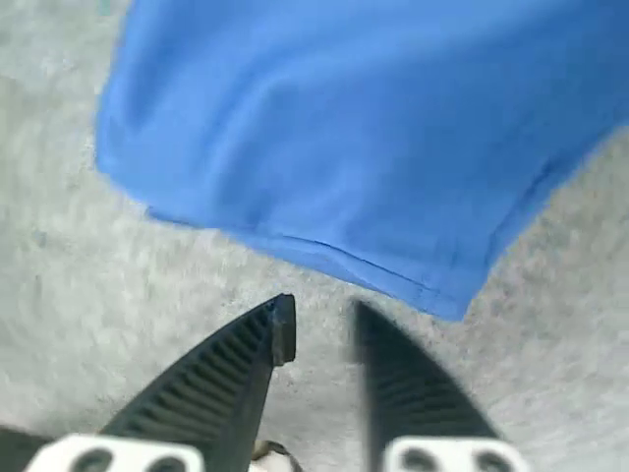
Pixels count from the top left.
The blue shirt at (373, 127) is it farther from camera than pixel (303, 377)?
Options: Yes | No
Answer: No
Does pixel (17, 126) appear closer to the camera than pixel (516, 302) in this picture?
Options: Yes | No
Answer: Yes
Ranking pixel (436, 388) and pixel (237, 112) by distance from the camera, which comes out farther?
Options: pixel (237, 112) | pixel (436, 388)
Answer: pixel (237, 112)
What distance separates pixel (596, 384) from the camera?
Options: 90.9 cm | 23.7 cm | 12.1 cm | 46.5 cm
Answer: 23.7 cm
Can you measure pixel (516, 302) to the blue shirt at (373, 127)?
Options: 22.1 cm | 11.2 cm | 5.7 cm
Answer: 11.2 cm
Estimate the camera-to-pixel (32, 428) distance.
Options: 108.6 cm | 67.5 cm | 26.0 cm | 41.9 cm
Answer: 26.0 cm
